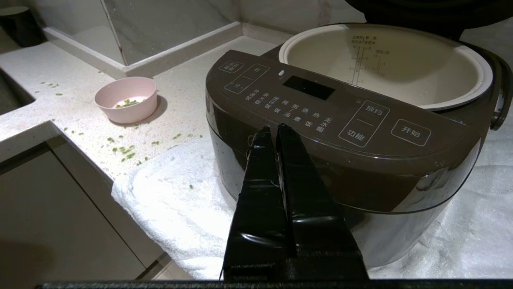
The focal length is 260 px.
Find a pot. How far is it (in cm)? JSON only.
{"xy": [392, 64], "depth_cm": 40.2}
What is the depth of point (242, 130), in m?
0.21
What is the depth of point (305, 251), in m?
0.07
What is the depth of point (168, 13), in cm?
61.9
